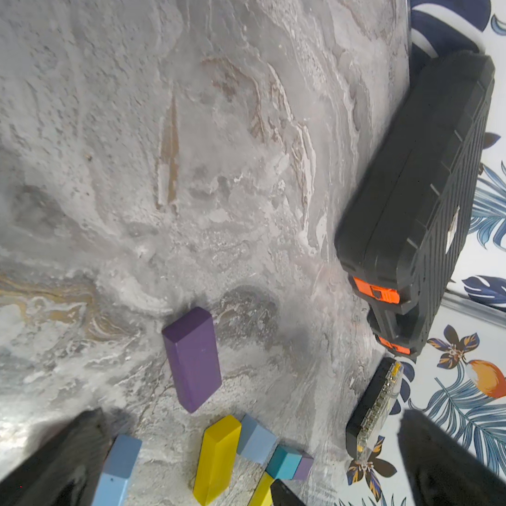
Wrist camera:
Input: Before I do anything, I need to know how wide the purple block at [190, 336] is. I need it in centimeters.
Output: 3.2cm
